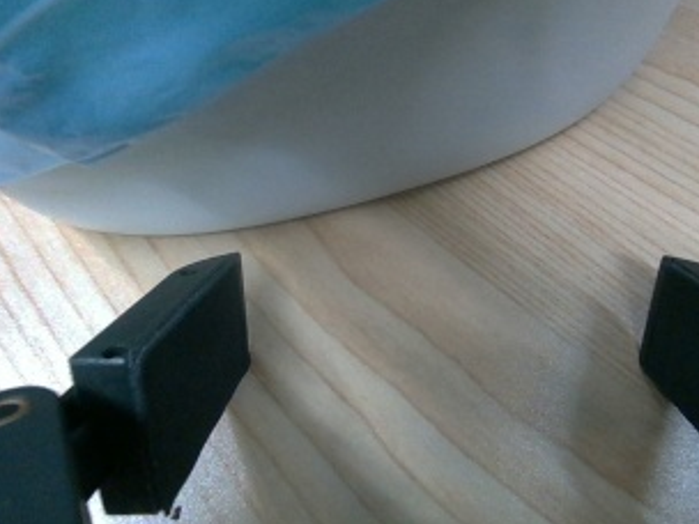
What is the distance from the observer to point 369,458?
0.349 feet

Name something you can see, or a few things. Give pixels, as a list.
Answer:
- bag (81, 56)

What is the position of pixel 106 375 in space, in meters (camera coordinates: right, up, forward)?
(-0.030, -0.014, 0.065)

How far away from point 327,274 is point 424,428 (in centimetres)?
4.5

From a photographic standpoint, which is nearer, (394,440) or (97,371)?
(97,371)

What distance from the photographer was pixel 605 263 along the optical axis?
12.0 centimetres

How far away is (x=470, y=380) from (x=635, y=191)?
0.227 ft

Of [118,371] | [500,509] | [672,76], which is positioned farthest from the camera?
[672,76]

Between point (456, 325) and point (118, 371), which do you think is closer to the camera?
point (118, 371)

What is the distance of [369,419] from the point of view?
0.111m

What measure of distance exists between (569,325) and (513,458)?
3.4 cm

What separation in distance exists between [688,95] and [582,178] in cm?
4.7

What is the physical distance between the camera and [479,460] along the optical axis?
103 millimetres

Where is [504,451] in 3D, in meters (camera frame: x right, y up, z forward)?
(0.033, -0.040, 0.103)

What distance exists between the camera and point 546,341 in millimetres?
113

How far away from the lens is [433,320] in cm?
11.9

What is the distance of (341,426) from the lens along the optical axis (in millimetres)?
110

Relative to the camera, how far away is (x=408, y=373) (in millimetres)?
114
